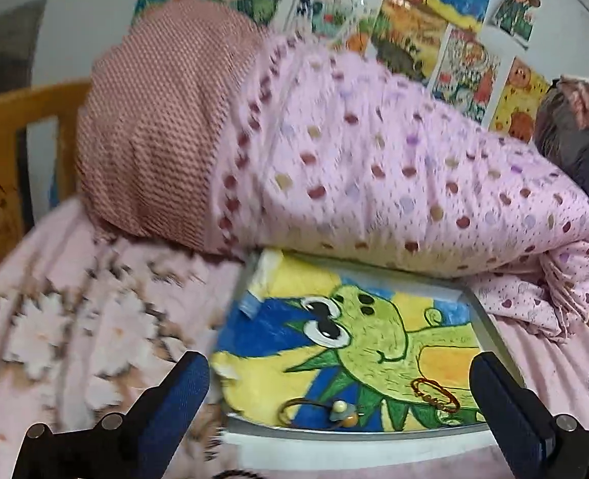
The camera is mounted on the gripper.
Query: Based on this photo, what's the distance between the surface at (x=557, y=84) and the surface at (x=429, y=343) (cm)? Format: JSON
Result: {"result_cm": 78.9}
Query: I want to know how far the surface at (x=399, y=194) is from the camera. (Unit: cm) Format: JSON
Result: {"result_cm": 35.6}
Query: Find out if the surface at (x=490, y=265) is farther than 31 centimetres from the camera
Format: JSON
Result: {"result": true}
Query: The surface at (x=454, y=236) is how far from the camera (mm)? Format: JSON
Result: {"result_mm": 358}
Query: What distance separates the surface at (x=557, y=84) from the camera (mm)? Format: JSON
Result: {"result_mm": 542}
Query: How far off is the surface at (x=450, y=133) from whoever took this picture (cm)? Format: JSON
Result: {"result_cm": 41.5}
